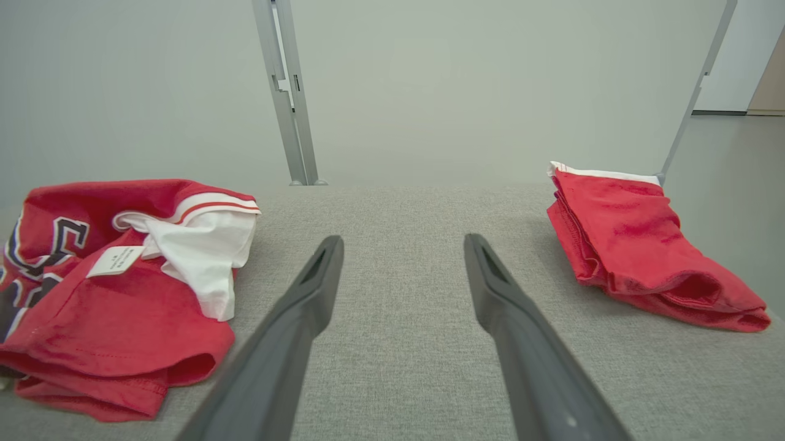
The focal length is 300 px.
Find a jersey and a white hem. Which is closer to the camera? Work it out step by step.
Jersey: at (111, 294), depth ≈ 20.1 cm
White hem: at (609, 174), depth ≈ 31.1 cm
Compare the depths: 20.1 < 31.1
Closer: jersey
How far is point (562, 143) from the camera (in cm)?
78.7
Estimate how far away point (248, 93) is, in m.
0.722
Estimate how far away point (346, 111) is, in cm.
73.9
